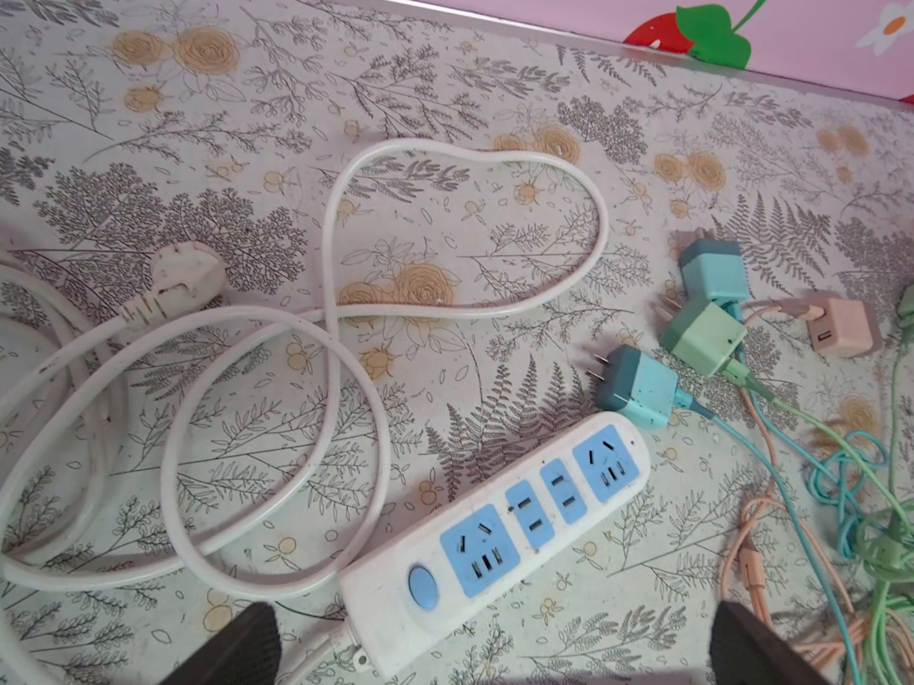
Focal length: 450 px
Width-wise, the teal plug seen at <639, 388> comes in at 5.0 cm.
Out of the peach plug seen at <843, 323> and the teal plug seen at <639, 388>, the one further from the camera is the peach plug.
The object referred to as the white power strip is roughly 18.5 cm long.
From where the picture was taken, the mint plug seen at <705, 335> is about 31.3 cm away.
